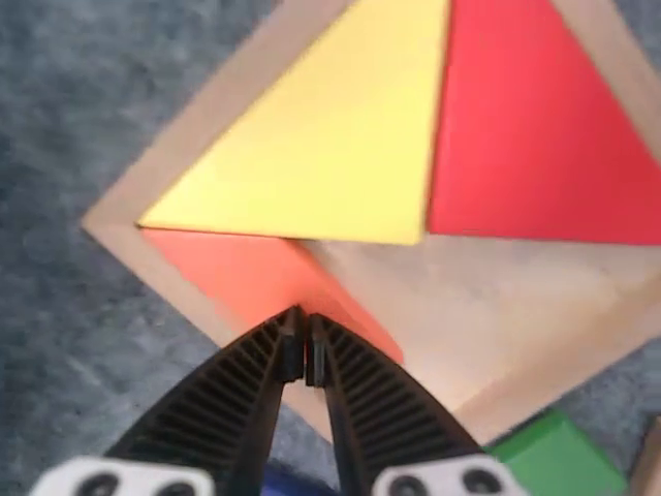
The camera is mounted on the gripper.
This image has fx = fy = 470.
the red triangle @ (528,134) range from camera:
0.11 meters
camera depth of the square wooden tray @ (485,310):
0.13 meters
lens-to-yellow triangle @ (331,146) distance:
0.11 meters
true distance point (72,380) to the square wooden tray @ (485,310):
0.12 meters
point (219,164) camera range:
0.11 meters
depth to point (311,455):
0.15 meters
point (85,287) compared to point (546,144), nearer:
point (546,144)
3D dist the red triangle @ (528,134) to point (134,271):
0.10 meters
